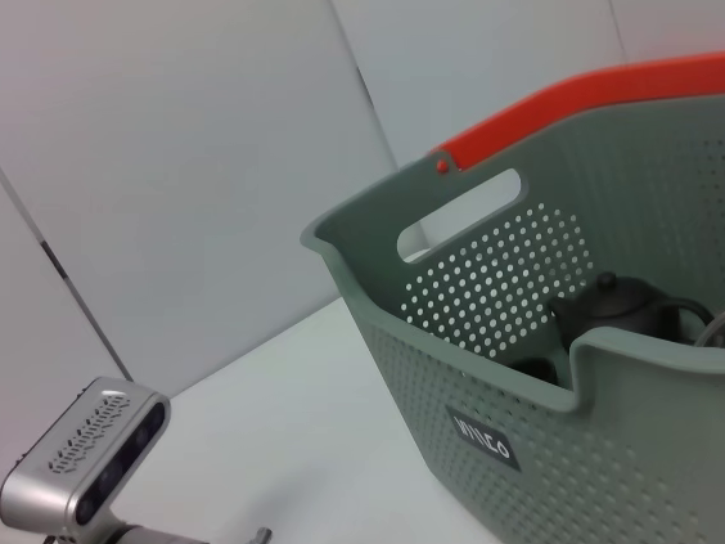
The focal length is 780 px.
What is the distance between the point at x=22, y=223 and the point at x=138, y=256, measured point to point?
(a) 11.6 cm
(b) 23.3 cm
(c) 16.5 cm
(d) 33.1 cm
(a) 11.6 cm
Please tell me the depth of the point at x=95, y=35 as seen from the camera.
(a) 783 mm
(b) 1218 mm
(a) 783 mm
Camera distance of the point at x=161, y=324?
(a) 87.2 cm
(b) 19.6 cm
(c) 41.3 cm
(a) 87.2 cm
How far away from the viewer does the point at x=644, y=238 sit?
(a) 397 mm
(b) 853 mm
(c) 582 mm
(c) 582 mm
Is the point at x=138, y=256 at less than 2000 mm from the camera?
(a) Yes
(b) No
(a) Yes
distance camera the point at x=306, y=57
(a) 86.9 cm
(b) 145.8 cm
(a) 86.9 cm
